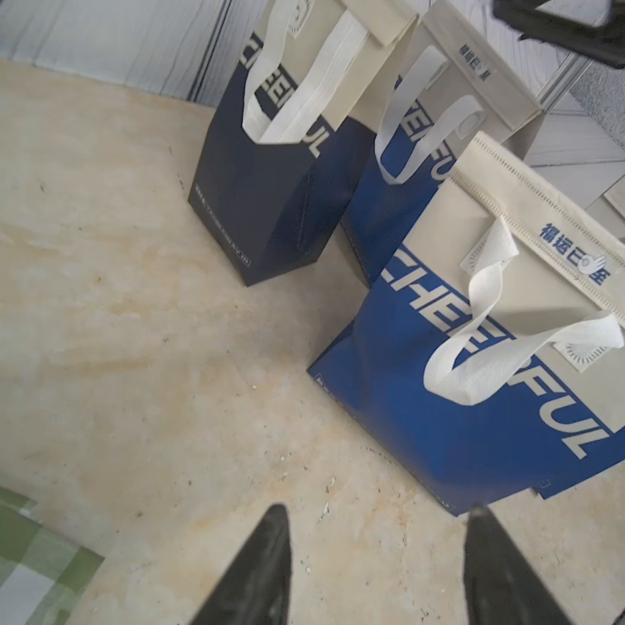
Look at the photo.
Tool tip moves 86 cm along its heading. Still short of the takeout bag near (455, 92) afterwards?
1) No
2) Yes

1

How should I move — left/right, up/down — so the gripper aims at the takeout bag near (455, 92)?
1) 9 cm left and 7 cm down
2) 9 cm right and 7 cm up
3) 9 cm left and 7 cm up
4) 9 cm right and 7 cm down

2

Needed: the hand-frame displacement taking the fingertips to the navy bag near (286, 150).
1) 6 cm left, 3 cm down and 27 cm forward
2) 6 cm left, 3 cm up and 27 cm forward
3) 6 cm right, 3 cm up and 27 cm forward
4) 6 cm right, 3 cm down and 27 cm forward

2

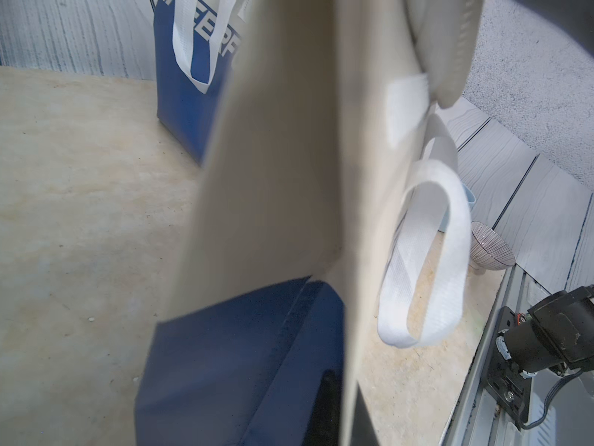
Tool tip moves 40 cm along its heading. Still short of the white handle near (185, 47) afterwards?
1) Yes
2) No

2

How should I move — left/right, up/down — so the gripper aims at the white handle near (185, 47)?
1) 16 cm left and 14 cm down
2) 16 cm left and 14 cm up
3) 16 cm right and 14 cm up
4) 16 cm right and 14 cm down

2

